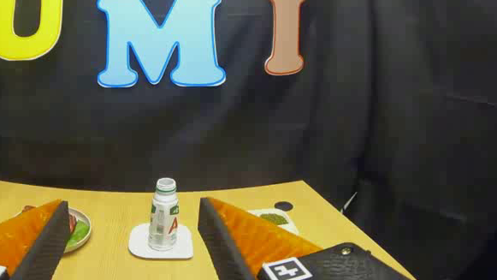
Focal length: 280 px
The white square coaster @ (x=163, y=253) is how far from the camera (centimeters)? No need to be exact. Approximately 54 centimeters.
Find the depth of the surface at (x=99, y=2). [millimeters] Approximately 622 millimeters.
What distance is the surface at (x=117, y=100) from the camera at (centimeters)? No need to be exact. Approximately 69 centimeters.
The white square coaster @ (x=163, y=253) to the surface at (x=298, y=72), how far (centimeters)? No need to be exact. Approximately 68 centimeters.
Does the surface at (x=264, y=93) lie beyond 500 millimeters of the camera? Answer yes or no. Yes.
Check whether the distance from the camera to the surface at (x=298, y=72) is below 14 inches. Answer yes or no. No.
